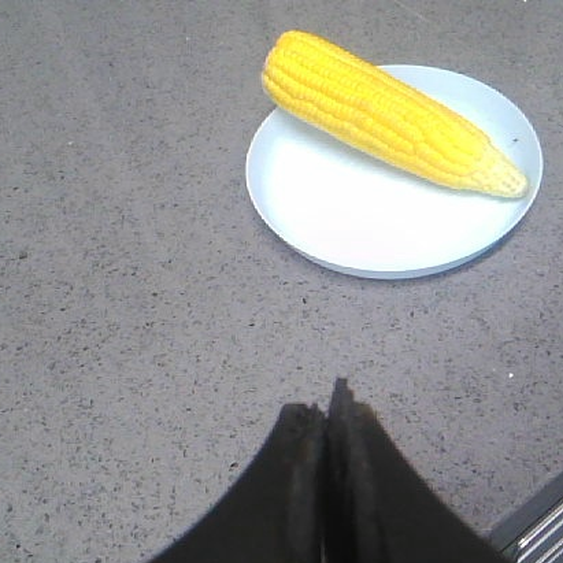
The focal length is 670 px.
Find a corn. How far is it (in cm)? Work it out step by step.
Pixel: (318, 81)
Edges: (268, 54), (523, 193)
Apparent span = √((523 − 268)² + (193 − 54)²) = 290 px
Actual span ≈ 18.0 cm
Distance from the camera = focal length × actual span / apparent span = 670 × 18.0 / 290 = 41.6 cm
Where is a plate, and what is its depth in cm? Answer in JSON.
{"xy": [358, 215], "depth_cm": 41.5}
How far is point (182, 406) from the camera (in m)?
0.352
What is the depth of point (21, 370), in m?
0.373
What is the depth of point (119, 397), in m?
0.358
